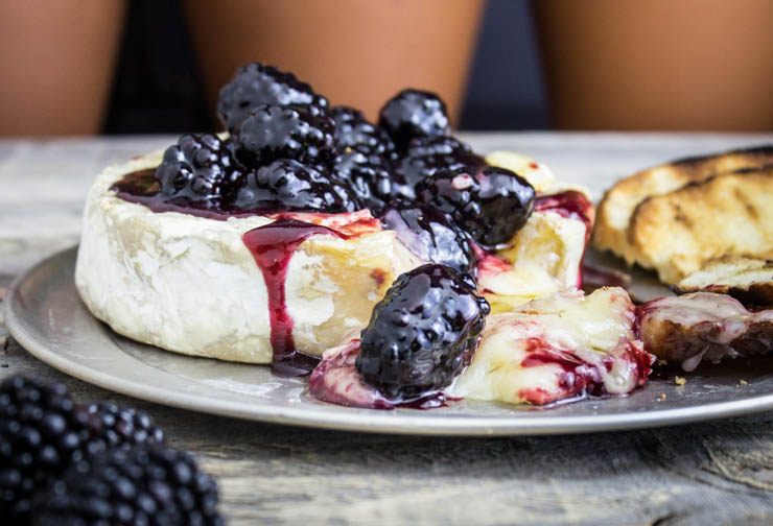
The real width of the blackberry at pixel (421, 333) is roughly 2.1 cm.
